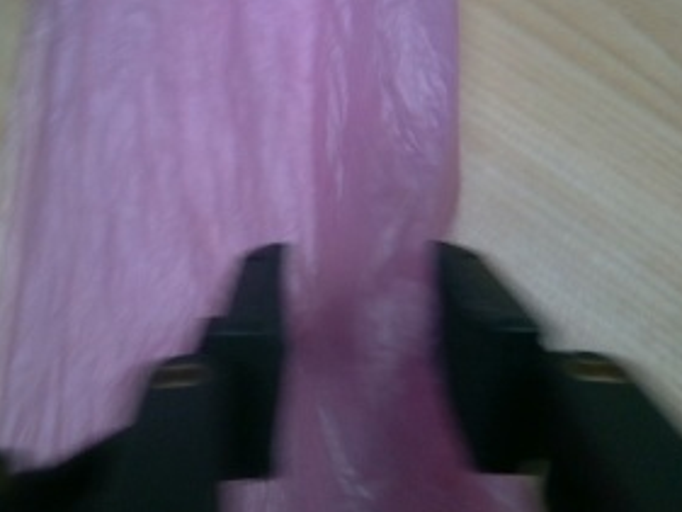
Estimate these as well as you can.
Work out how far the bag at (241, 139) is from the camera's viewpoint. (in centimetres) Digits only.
12.4
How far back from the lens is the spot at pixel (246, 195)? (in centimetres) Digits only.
11.8
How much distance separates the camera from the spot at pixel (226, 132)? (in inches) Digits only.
4.9
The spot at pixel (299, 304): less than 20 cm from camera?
yes
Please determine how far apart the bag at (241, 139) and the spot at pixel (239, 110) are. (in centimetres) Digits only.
0.8
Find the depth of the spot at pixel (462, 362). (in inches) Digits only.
3.2
